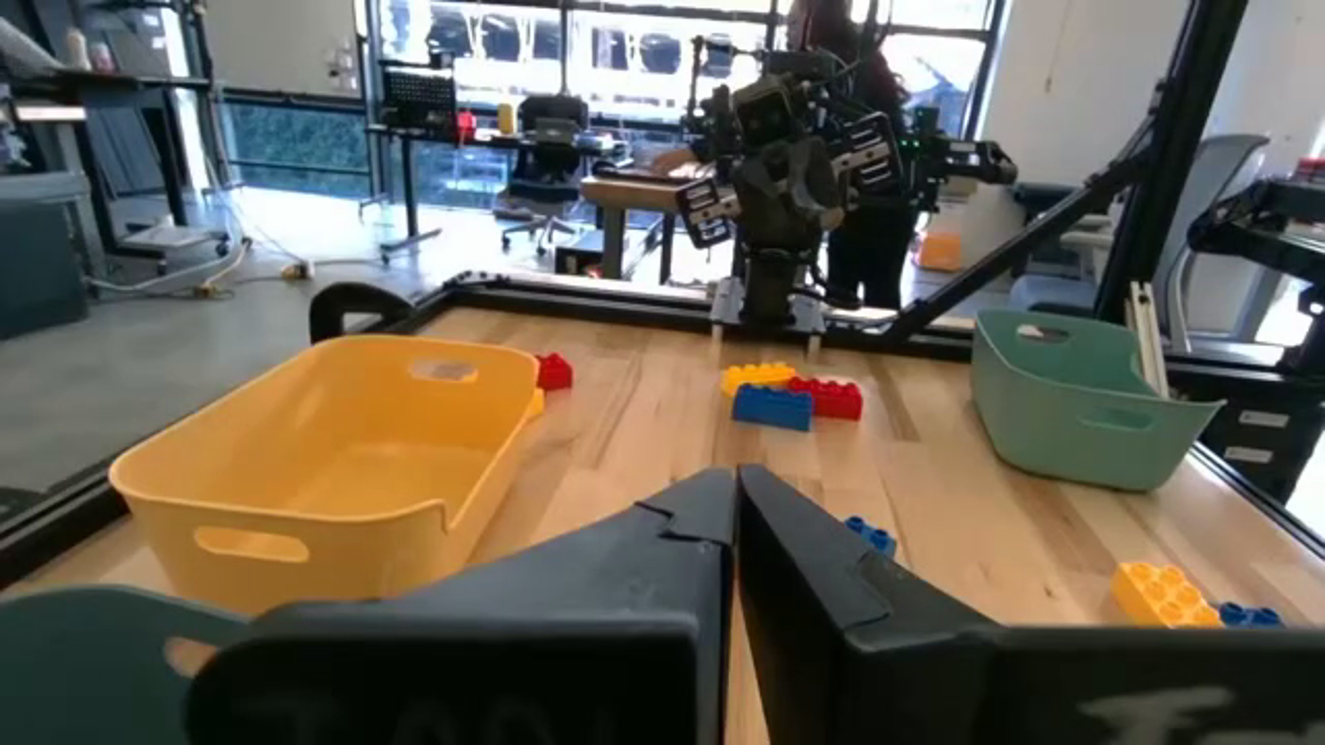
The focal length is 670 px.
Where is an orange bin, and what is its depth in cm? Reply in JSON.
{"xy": [315, 493], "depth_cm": 40.3}
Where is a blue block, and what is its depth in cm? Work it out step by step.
Pixel: (775, 406)
Edges: (733, 401), (811, 413)
Size in pixels = √((811 - 733)² + (413 - 401)²) = 79 px
Physical size ≈ 6.4 cm
Distance from the camera = focal length · physical size / size in pixels = 670 · 6.4 / 79 = 54.3 cm
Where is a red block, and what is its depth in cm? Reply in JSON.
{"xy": [839, 404], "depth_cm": 57.2}
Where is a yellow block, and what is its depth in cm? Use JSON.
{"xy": [1156, 597], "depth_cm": 35.2}
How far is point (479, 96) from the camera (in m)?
4.088
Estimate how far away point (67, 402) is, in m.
2.159
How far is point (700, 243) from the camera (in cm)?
59.5
